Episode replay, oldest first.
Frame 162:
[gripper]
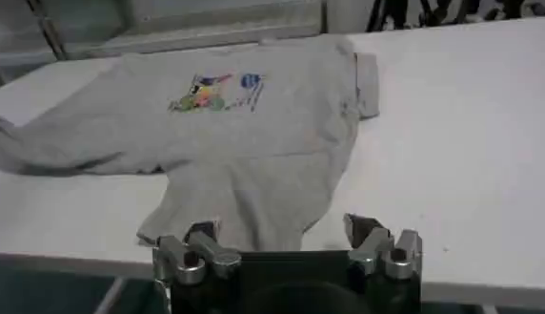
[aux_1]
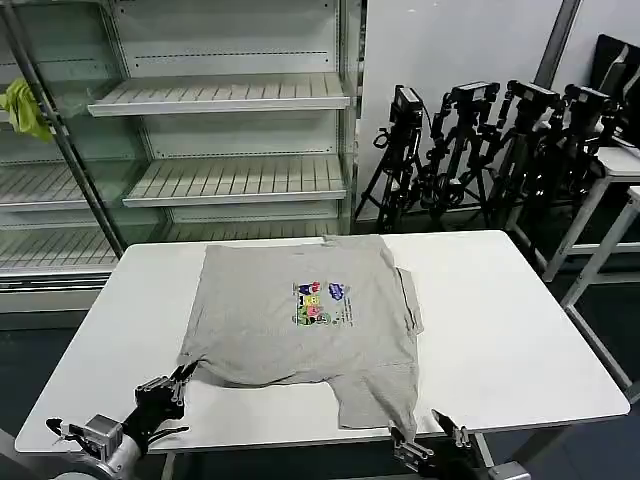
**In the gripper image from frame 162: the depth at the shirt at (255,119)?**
Around 432mm.

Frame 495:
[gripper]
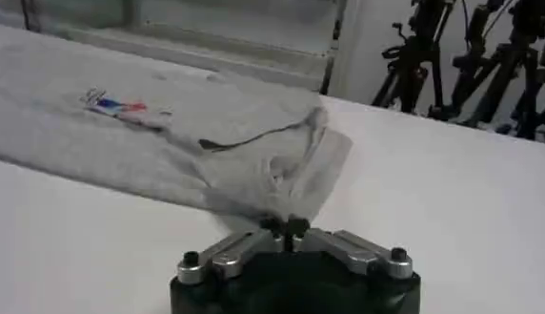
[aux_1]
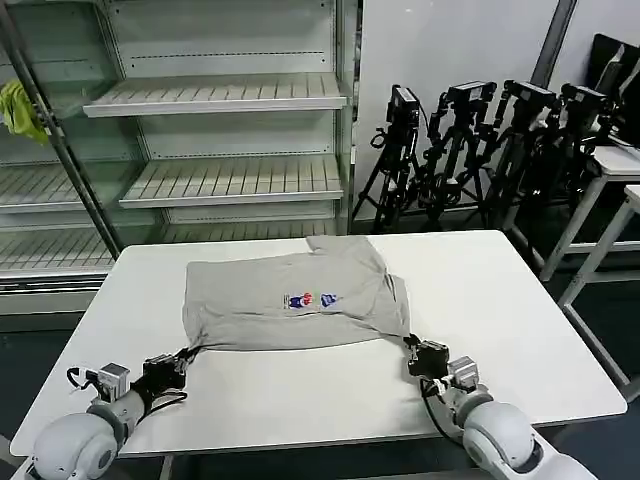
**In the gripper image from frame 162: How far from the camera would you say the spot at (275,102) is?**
It's roughly 463mm from the lens.

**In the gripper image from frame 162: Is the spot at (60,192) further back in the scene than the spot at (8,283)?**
No

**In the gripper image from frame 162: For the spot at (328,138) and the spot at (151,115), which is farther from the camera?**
The farther one is the spot at (151,115).

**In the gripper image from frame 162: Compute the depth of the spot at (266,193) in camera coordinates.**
I'd say 302mm.

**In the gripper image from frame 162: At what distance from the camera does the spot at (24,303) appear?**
It's about 1074mm away.

